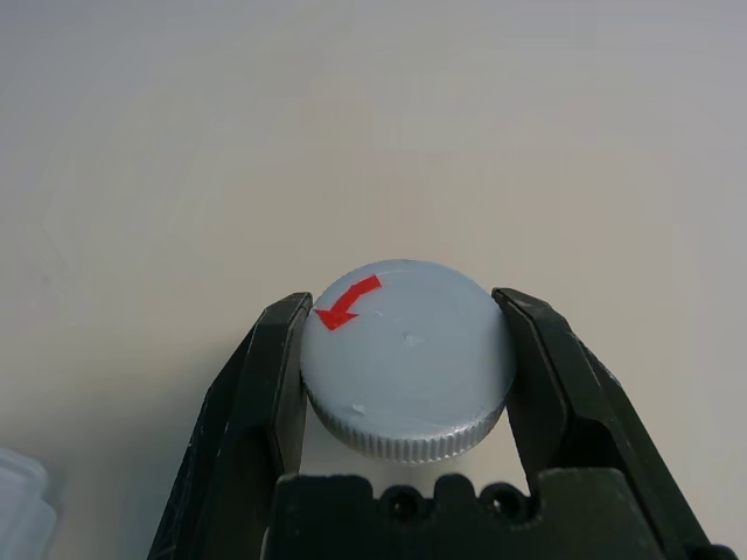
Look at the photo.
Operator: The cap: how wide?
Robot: Approximately 4.9 centimeters
